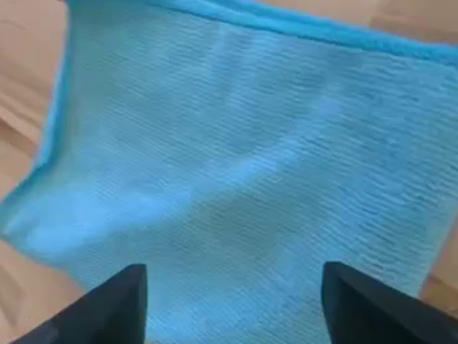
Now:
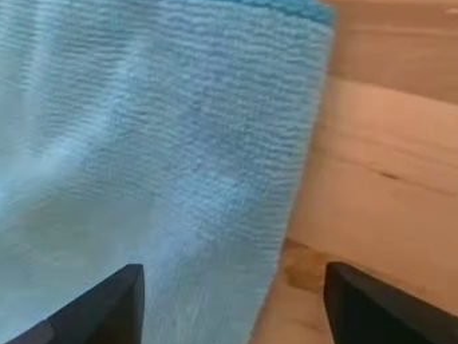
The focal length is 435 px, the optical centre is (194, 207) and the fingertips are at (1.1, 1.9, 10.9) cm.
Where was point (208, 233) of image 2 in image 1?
[369, 243]
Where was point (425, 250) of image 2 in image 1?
out of view
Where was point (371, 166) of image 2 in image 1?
out of view
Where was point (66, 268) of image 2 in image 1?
[234, 259]
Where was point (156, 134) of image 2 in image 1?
[337, 159]
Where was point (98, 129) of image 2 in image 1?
[284, 150]
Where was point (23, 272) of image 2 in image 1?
[197, 259]
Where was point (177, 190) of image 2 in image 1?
[348, 206]
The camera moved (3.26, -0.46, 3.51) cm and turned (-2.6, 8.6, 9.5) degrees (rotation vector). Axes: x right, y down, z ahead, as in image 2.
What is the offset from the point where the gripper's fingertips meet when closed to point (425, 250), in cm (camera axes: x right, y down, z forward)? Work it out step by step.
Same point in image 1: out of view, so can't triangulate
Depth: about 10.6 cm
Right of the camera = (x - centre x) * depth / focal length = (425 - 194) * 10.6 / 435 = 5.6 cm
Down from the camera = (y - centre y) * depth / focal length = (250 - 207) * 10.6 / 435 = 1.0 cm
Offset = (right, down, depth) - fingertips = (5.6, 1.0, 10.6) - (1.1, 1.9, 10.9) = (4.5, -0.9, -0.3) cm
If I closed now, would that point be between the fingertips? maybe
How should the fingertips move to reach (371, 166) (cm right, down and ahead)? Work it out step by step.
Same point in image 1: out of view, so can't triangulate
Depth: about 10.9 cm
Right of the camera = (x - centre x) * depth / focal length = (371 - 194) * 10.9 / 435 = 4.4 cm
Down from the camera = (y - centre y) * depth / focal length = (166 - 207) * 10.9 / 435 = -1.0 cm
Offset = (right, down, depth) - fingertips = (4.4, -1.0, 10.9) - (1.1, 1.9, 10.9) = (3.3, -2.9, 0.0) cm
If I closed now, would that point be between the fingertips? no
